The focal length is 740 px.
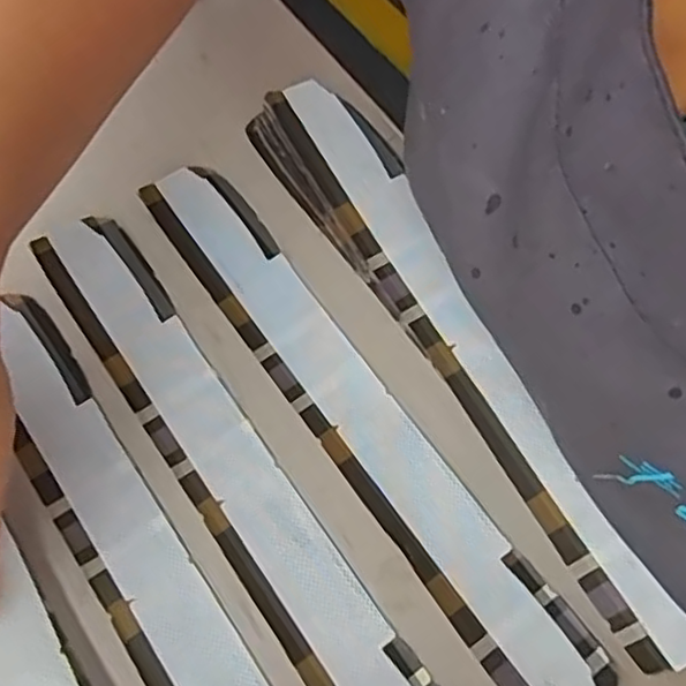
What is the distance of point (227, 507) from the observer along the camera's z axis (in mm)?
276

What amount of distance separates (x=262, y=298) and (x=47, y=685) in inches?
6.29

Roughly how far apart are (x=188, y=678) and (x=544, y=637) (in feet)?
0.410

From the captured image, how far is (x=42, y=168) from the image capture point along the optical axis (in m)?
0.250

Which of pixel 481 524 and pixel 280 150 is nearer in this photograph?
pixel 481 524

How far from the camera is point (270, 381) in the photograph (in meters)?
0.297

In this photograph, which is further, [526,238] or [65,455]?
[65,455]

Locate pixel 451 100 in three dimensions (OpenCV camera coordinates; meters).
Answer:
(0.031, -0.069, 0.215)

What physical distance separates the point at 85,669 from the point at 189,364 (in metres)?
0.116

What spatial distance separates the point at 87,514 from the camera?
27.5 centimetres

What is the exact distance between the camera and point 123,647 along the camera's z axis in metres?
0.258

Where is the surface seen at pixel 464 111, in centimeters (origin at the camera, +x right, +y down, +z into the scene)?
(3.4, -6.5, 21.1)

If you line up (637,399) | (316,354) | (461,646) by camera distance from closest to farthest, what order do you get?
1. (637,399)
2. (461,646)
3. (316,354)

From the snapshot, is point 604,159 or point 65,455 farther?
point 65,455

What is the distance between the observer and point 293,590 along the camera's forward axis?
26.5 centimetres

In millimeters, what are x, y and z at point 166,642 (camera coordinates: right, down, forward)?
(-62, 105, 257)

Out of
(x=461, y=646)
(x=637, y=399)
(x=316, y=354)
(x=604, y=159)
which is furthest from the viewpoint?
(x=316, y=354)

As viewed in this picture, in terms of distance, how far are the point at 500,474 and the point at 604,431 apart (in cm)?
7.7

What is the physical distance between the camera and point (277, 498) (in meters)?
0.278

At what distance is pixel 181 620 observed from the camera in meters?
0.261

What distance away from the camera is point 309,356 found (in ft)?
0.983

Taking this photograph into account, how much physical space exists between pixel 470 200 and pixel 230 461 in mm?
135

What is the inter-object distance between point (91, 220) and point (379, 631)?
7.90 inches
